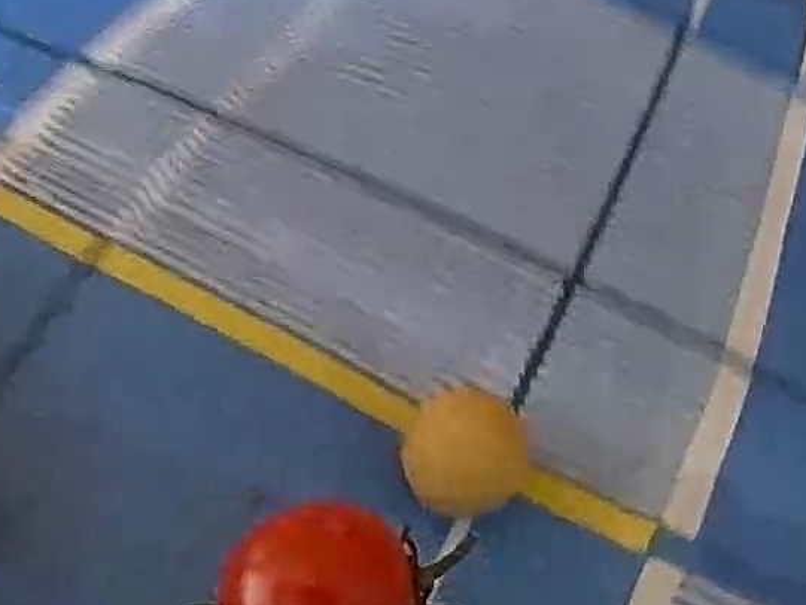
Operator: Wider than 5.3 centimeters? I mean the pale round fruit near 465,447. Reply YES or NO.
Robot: NO
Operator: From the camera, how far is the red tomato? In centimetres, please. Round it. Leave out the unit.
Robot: 11
